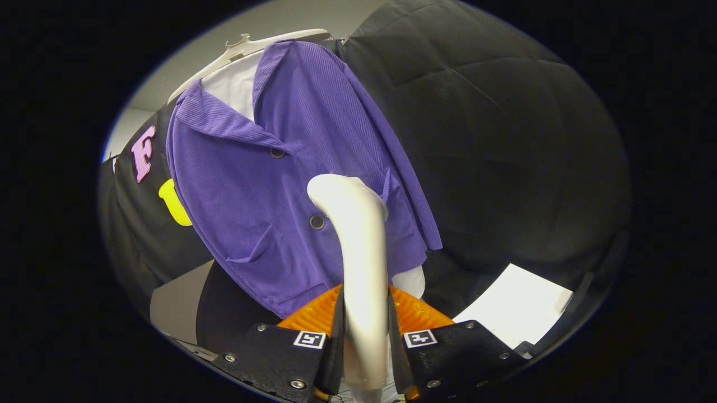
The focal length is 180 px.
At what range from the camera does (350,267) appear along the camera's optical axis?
0.120m

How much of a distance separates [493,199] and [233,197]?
0.745m

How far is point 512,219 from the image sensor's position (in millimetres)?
506

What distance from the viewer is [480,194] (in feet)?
1.939

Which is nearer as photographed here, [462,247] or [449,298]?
[462,247]

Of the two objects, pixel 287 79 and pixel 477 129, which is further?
pixel 477 129

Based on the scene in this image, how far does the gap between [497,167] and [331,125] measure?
1.814 feet

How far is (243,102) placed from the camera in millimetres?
190

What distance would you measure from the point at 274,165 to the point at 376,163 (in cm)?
14.5

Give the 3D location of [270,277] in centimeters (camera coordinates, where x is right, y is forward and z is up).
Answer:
(-16.3, 27.2, -13.9)

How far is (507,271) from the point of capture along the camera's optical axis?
507mm

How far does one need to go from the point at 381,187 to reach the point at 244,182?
20.3 centimetres

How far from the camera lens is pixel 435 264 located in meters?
1.004

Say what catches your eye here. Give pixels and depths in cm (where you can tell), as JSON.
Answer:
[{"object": "garment steamer", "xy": [361, 252], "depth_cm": 12.0}, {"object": "purple corduroy jacket", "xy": [269, 184], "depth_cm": 23.4}, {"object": "white shirt", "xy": [232, 87]}, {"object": "white hanger", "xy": [246, 47]}]

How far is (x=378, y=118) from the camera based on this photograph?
243 millimetres

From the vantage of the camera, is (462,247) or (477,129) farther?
(462,247)

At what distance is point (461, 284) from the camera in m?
0.860

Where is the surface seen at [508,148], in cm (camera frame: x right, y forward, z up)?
(45.4, 41.1, 21.8)
